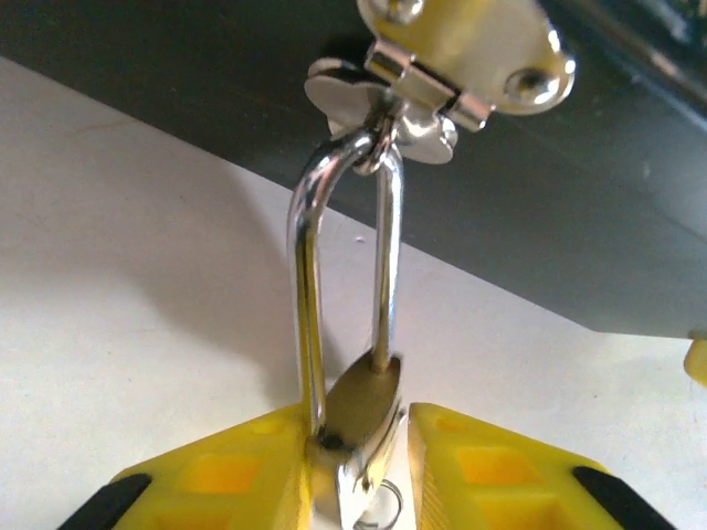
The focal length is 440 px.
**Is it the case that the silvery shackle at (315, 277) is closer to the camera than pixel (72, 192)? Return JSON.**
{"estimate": true}

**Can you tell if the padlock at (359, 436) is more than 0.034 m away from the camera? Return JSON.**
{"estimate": true}

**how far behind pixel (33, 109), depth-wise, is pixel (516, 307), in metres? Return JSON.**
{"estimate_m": 0.041}

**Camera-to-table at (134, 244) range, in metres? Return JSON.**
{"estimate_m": 0.100}

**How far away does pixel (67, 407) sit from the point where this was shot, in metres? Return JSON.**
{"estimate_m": 0.093}

